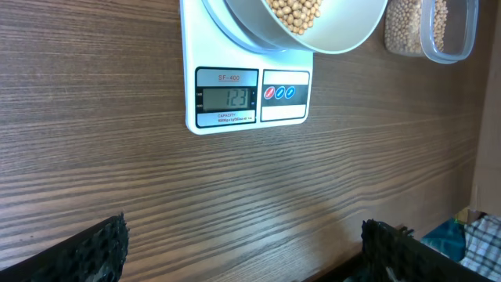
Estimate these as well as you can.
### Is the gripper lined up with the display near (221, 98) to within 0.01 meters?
No

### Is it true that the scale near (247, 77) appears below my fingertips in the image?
No

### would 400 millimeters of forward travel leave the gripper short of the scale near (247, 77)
No

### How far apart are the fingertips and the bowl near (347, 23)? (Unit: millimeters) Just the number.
220

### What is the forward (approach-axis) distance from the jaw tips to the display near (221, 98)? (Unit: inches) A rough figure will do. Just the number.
6

